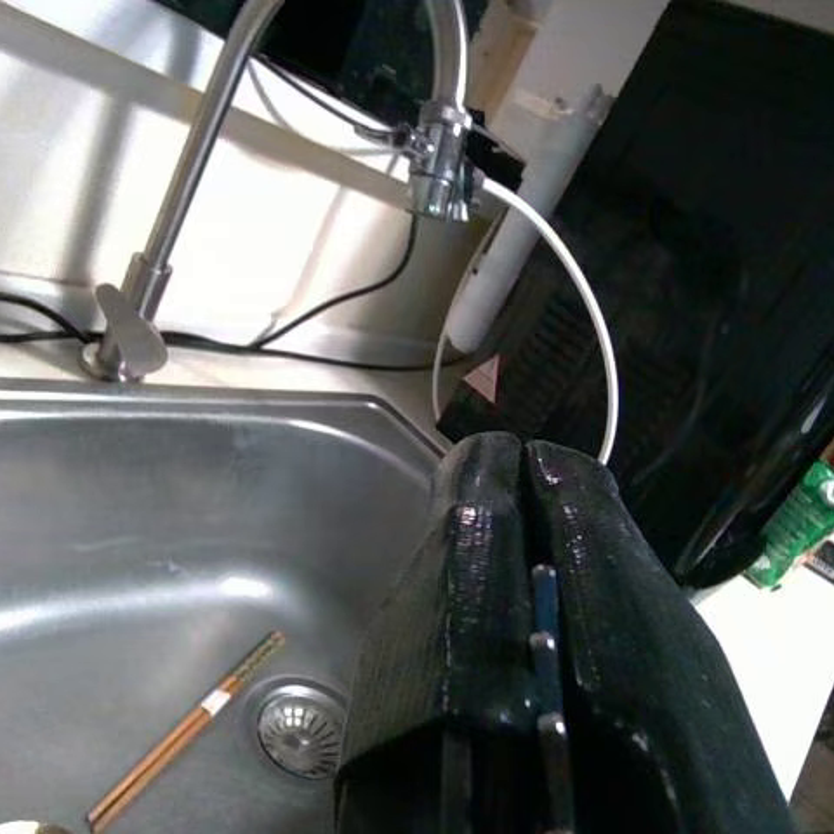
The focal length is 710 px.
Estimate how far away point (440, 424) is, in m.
0.729
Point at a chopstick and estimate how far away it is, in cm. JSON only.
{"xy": [226, 690], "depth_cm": 56.7}
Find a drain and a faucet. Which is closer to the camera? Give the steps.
Drain: at (303, 716), depth ≈ 58.7 cm
Faucet: at (129, 351), depth ≈ 47.4 cm
Comparison: 47.4 < 58.7
Closer: faucet
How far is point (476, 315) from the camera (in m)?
0.711
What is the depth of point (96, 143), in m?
0.474
